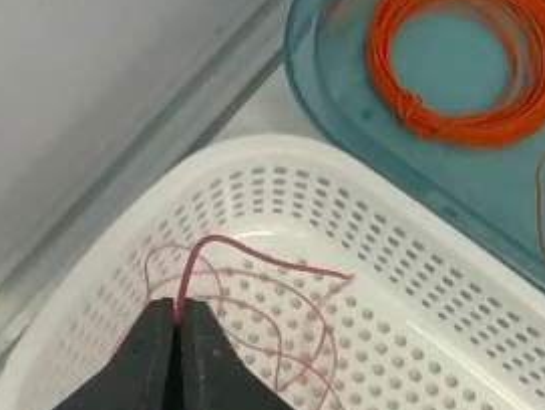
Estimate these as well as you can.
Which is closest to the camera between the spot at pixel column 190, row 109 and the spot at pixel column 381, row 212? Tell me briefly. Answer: That would be the spot at pixel column 381, row 212.
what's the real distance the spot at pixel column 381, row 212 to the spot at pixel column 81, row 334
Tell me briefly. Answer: Approximately 17 cm.
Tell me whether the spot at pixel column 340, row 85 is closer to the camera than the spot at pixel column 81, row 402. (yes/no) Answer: no
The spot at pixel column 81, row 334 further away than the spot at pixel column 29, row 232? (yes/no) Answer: no
